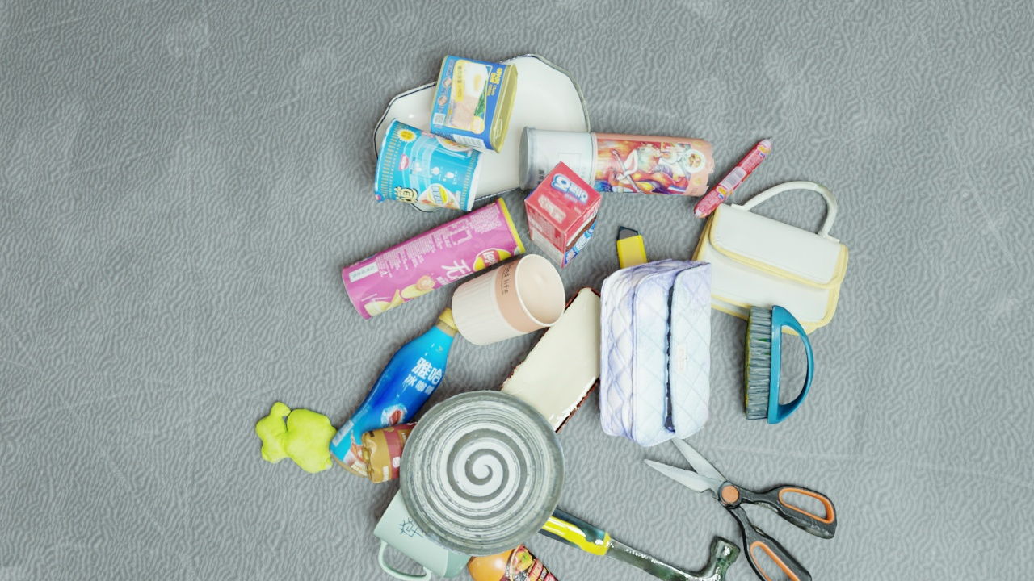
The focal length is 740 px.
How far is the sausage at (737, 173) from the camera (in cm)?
86.9
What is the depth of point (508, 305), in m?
0.816
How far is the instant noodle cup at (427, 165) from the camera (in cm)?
85.5
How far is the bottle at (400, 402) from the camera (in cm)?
87.5
